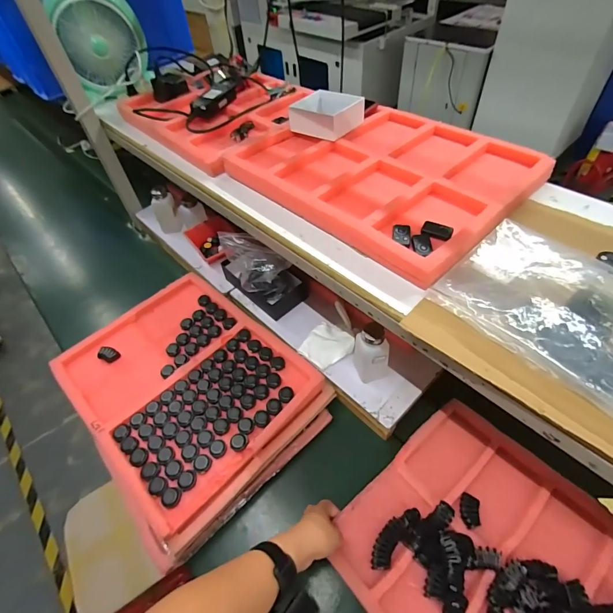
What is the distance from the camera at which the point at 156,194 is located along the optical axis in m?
0.954

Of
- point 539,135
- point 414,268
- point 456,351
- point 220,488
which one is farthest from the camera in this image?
point 539,135

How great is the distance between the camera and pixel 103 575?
0.838m

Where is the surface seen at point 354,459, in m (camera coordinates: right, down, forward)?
(0.093, 0.298, 0.695)

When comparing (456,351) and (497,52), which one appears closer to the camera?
(456,351)

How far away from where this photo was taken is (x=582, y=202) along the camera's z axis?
22.35 inches

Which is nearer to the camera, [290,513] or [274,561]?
[274,561]

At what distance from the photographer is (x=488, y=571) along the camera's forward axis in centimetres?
52.4

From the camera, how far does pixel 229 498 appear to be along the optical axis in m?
0.594

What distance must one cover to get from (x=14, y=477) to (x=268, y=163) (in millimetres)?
1613

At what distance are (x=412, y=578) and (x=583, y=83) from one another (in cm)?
234.8

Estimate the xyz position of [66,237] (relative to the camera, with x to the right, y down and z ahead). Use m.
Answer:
(-1.323, -0.380, 1.961)

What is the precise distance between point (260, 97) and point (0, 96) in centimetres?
189.0

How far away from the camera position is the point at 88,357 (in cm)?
74.8

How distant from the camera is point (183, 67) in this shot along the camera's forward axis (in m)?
0.973

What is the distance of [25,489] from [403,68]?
9.941 feet

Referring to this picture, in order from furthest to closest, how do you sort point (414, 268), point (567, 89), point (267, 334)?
1. point (567, 89)
2. point (267, 334)
3. point (414, 268)

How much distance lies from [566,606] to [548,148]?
2.287m

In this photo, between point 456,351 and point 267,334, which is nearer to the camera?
point 456,351

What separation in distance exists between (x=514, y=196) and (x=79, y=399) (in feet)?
2.729

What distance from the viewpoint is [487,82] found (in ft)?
6.994

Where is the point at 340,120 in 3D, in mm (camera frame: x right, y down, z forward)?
(63, -340, 653)

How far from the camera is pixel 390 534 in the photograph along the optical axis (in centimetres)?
55.7
